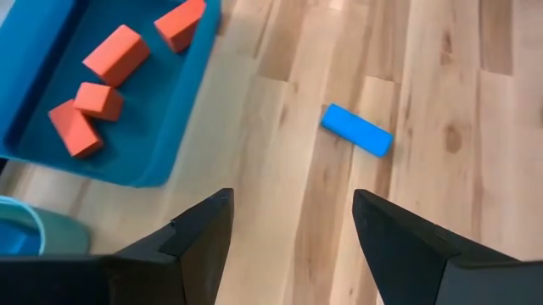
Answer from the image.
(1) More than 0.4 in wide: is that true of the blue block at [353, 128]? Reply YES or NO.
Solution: YES
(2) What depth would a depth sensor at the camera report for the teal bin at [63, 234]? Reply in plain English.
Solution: Measured from the camera, the teal bin at [63, 234] is 8.7 in away.
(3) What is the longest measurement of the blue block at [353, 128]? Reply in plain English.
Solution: In the real world, the longest dimension of the blue block at [353, 128] is about 3.0 in.
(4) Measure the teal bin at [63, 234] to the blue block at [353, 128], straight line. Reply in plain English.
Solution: Going straight from the teal bin at [63, 234] to the blue block at [353, 128] covers 11.1 in.
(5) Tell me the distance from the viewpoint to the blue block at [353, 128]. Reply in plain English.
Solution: The distance from the camera to the blue block at [353, 128] is 11.6 in.
